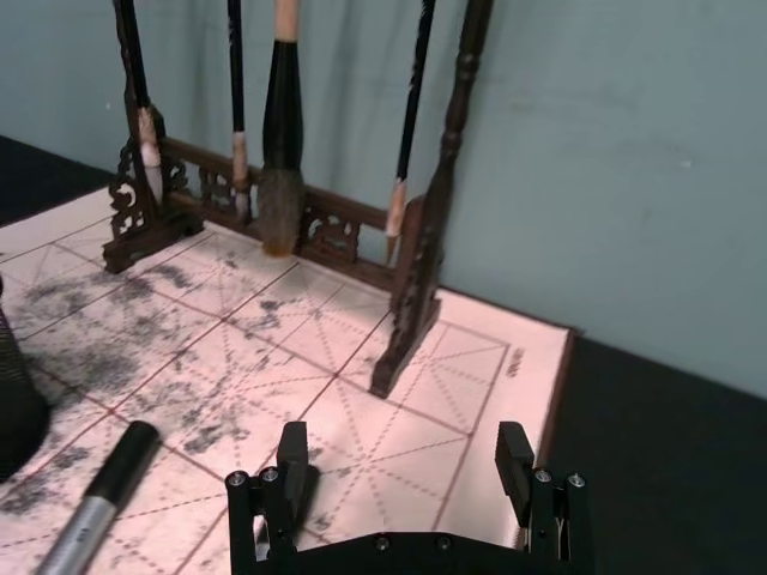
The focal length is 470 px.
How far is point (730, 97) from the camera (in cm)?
29.7
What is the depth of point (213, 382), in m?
0.31
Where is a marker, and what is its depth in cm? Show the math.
Pixel: (102, 496)
Endpoints: (84, 494), (117, 514)
Size in pixels = √((117 - 84)² + (514 - 494)²) = 39 px
Real size ≈ 1.9 cm
Distance = focal length × real size / size in pixels = 470 × 1.9 / 39 = 22.9 cm
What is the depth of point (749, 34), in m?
0.28
